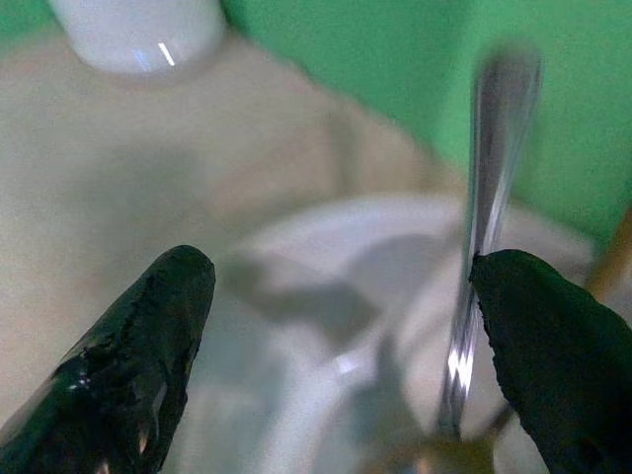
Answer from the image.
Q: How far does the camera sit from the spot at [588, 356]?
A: 64 millimeters
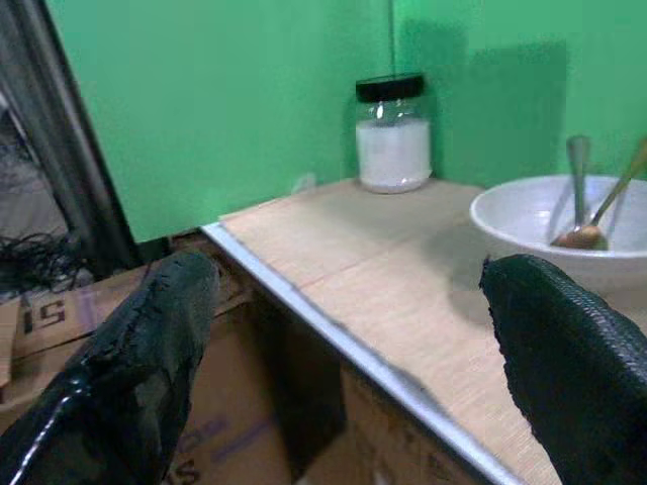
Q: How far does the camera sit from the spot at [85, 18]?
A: 462 millimeters
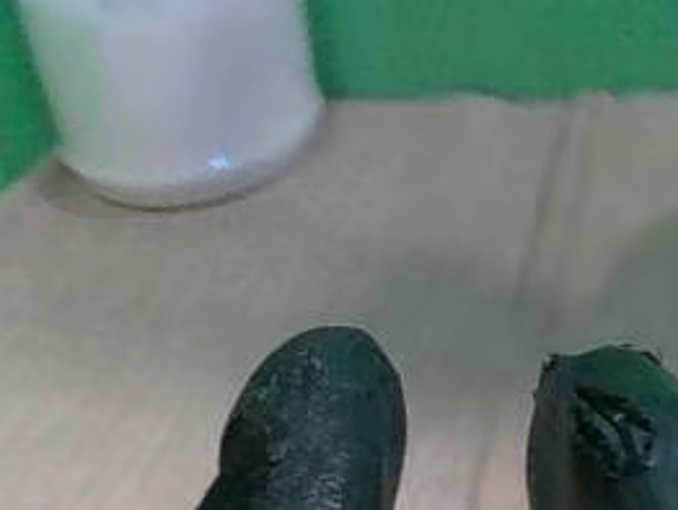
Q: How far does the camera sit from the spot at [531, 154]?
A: 395 millimeters
